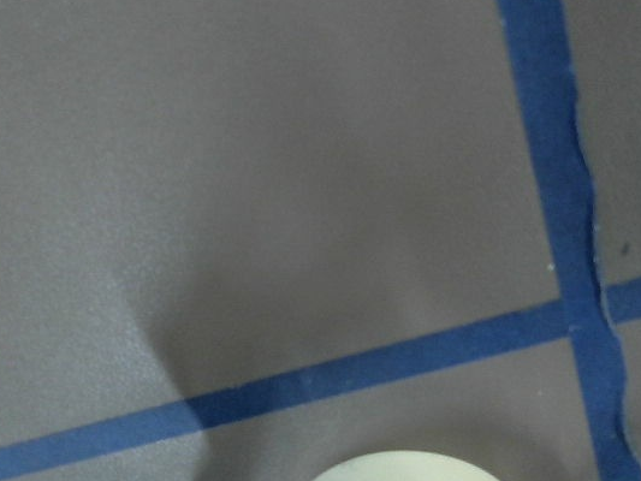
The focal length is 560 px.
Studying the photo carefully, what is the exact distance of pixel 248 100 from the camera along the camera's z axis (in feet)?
0.337

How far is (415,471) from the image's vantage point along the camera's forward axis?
0.131 metres

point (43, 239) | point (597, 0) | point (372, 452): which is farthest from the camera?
point (372, 452)

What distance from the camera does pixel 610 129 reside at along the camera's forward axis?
10.1 cm

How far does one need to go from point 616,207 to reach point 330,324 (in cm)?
6.2

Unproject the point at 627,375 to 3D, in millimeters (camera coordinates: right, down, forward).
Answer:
(69, 31, 125)

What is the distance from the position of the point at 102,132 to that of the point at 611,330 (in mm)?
113

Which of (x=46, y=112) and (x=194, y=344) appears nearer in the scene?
(x=46, y=112)

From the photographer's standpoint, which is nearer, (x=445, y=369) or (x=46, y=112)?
(x=46, y=112)

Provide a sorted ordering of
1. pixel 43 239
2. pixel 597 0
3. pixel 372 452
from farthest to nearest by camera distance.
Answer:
pixel 372 452 → pixel 43 239 → pixel 597 0

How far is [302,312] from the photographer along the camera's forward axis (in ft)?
0.399

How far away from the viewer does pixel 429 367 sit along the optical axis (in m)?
0.126

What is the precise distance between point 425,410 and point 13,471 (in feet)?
0.355

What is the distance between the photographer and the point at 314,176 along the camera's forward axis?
0.355 feet

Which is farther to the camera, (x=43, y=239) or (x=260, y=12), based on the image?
(x=43, y=239)

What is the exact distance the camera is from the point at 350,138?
10.5 cm

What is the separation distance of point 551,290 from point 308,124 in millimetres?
61

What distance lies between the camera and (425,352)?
0.410 feet

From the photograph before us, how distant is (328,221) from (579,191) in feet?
0.161

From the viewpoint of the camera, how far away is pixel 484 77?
9.9cm

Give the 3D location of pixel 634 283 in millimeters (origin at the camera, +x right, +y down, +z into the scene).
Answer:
(65, 9, 115)

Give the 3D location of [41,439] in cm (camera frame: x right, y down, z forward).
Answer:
(-7.0, 5.0, 14.2)
